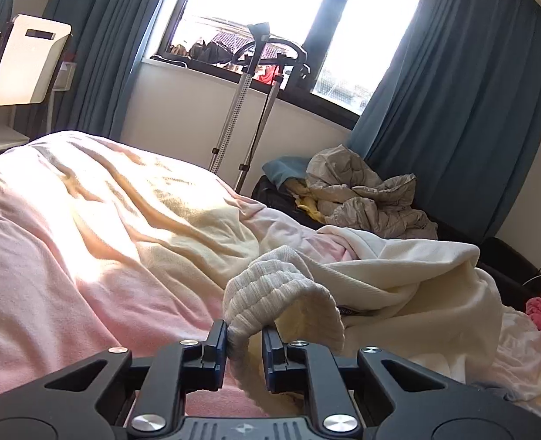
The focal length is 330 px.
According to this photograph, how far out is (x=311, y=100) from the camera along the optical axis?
5.602 feet

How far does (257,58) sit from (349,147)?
65.9cm

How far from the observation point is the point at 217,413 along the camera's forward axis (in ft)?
0.608

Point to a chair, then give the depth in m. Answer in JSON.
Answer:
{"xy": [26, 68], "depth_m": 0.842}

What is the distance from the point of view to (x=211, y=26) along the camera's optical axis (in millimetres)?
1661

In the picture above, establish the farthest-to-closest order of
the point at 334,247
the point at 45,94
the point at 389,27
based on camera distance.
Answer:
the point at 389,27
the point at 45,94
the point at 334,247

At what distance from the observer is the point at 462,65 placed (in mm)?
1466

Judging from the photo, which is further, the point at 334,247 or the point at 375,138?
the point at 375,138

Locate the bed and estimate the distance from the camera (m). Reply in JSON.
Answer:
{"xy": [30, 243], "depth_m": 0.214}

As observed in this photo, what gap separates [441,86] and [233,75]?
1139 mm

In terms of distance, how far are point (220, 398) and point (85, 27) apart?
187.7cm

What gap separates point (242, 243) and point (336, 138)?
1.422 metres

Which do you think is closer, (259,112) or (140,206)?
(140,206)

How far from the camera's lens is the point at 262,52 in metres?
1.245

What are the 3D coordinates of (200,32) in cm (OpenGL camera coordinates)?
(-38.7, 111.3, -167.4)

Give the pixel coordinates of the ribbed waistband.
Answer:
(270, 291)

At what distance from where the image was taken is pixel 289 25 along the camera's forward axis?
5.410ft

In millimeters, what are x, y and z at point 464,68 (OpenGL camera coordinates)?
(1104, 878, -1471)

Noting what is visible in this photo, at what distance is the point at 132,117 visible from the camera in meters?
1.601

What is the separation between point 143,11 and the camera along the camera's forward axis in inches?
51.85
